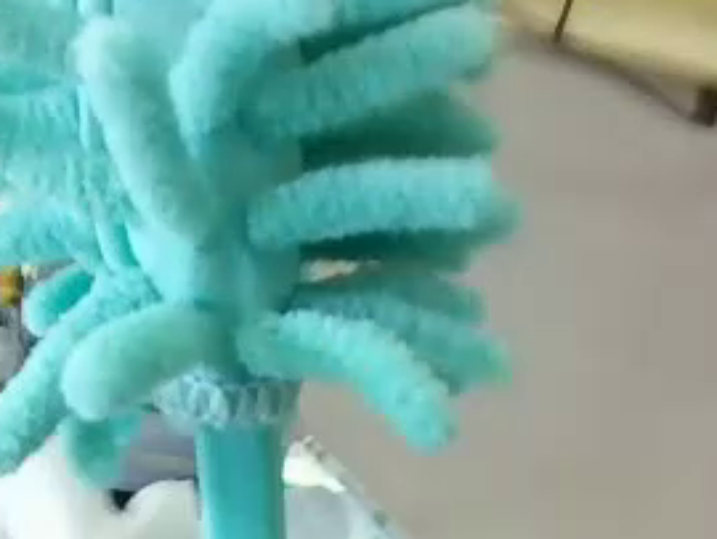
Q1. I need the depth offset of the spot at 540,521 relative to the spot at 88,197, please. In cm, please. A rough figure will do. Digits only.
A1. 61

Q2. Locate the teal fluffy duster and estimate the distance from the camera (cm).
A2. 213,83, 9 cm

